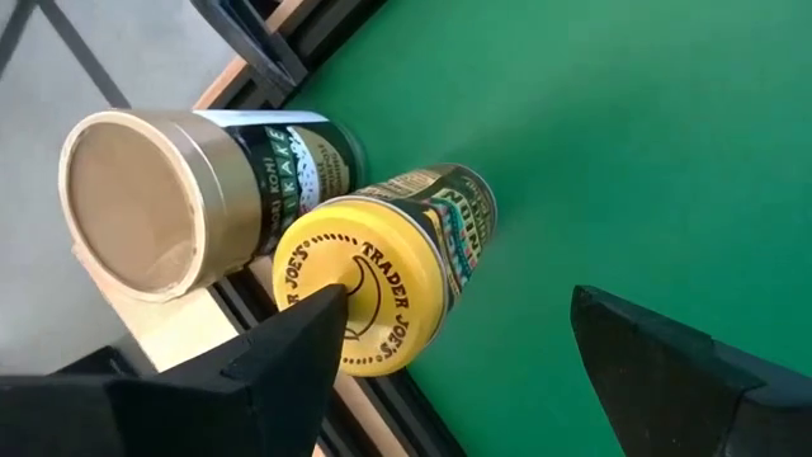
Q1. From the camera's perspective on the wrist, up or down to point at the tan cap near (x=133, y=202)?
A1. up

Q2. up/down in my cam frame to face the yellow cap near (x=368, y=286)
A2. up

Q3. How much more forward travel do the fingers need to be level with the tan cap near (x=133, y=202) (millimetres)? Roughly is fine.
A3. 13 mm

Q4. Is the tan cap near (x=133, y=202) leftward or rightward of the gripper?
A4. left

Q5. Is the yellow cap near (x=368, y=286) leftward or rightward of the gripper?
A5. left

